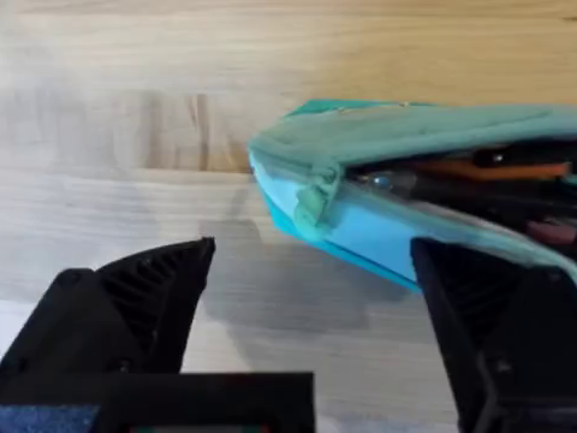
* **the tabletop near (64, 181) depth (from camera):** 28.6 centimetres
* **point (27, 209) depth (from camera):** 29.2 centimetres
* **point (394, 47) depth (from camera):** 24.1 centimetres
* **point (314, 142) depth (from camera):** 18.5 centimetres
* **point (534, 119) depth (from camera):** 16.9 centimetres
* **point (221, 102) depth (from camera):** 26.2 centimetres
